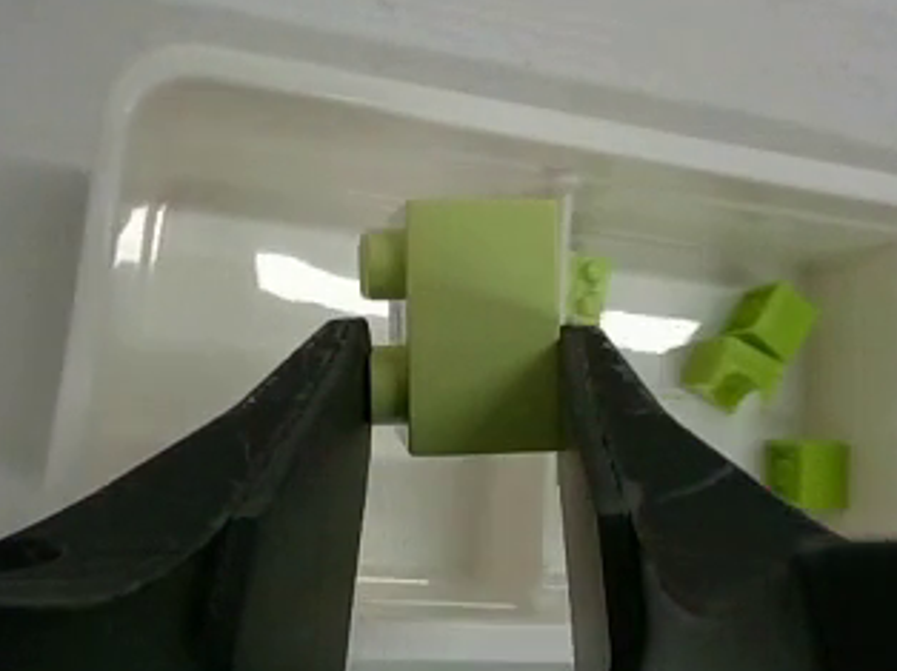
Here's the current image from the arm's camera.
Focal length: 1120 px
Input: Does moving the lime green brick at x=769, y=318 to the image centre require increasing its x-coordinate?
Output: No.
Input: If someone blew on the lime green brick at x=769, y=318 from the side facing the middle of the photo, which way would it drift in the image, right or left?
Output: Right.
